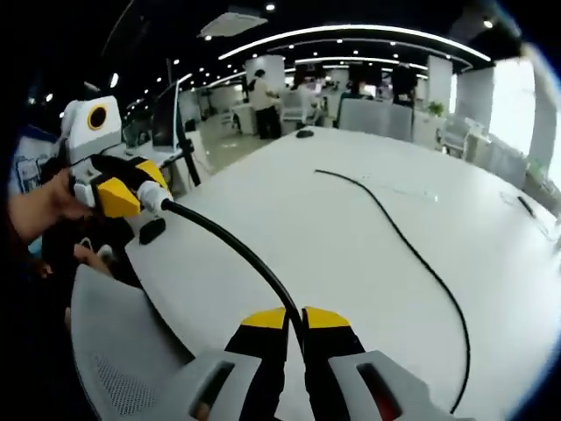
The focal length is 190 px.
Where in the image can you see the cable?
(229, 241)

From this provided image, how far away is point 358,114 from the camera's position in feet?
3.121

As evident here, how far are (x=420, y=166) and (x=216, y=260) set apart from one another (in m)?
0.772

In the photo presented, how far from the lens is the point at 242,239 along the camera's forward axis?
0.383 metres

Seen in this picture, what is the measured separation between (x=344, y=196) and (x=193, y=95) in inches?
241.72

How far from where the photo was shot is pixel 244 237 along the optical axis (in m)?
0.386

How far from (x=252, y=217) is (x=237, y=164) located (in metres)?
0.375

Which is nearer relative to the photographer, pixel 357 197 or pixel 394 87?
pixel 357 197

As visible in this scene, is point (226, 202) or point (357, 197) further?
point (226, 202)

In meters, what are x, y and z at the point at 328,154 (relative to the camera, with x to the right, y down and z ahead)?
(0.156, -0.254, 0.699)

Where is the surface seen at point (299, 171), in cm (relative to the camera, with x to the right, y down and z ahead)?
(3.4, -15.5, 59.8)

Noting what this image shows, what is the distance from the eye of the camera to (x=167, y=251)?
372 millimetres

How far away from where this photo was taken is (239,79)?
181.24 inches

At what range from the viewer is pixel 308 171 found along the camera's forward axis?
59.6 cm

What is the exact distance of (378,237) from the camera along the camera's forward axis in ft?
1.133

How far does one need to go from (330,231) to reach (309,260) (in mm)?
85

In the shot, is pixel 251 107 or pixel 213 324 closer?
pixel 213 324

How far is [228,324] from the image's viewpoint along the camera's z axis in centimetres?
24.0
